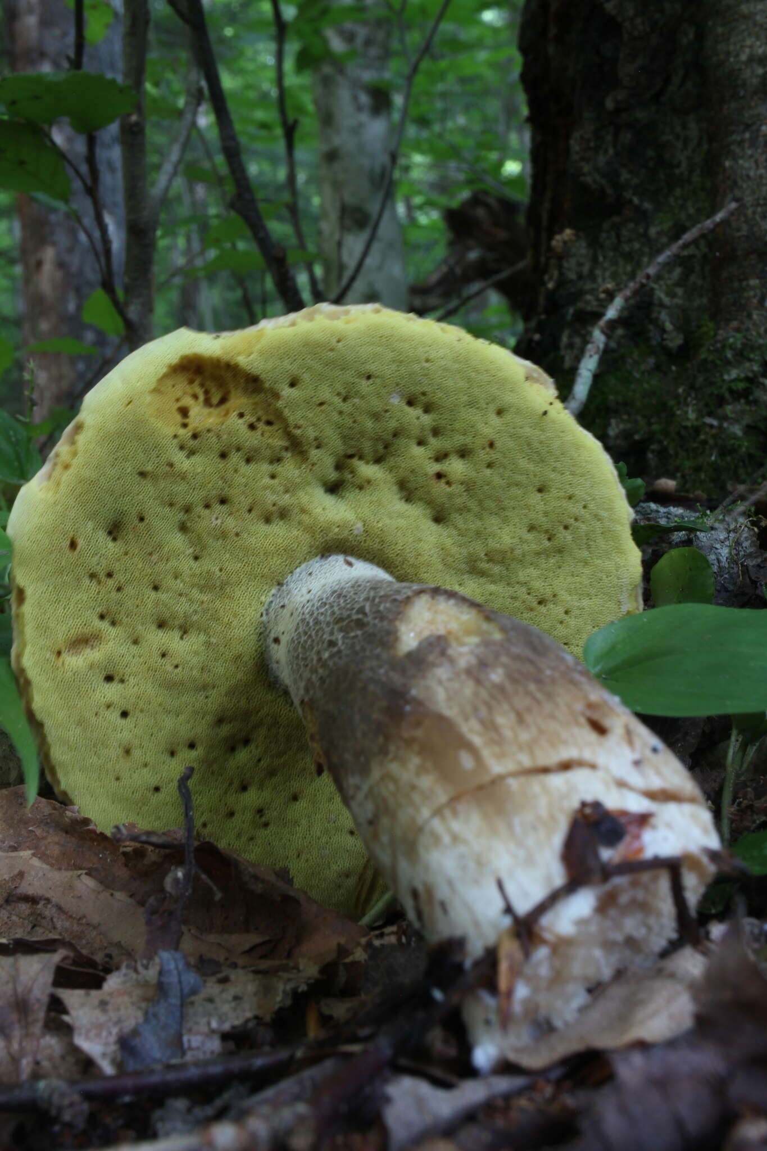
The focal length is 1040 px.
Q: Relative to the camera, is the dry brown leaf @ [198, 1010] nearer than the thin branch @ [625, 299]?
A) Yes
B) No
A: A)
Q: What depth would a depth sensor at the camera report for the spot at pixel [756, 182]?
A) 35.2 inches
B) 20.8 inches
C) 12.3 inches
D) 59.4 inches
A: C)
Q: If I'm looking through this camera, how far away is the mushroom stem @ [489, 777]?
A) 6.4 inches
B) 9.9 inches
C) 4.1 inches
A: A)
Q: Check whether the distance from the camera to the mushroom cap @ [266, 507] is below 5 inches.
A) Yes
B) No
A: B)
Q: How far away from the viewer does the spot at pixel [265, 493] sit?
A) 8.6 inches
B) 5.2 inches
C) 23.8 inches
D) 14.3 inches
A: A)
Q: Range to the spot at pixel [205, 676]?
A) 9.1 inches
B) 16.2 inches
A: A)
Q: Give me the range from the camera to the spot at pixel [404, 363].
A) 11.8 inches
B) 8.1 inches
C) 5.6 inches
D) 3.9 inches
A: B)
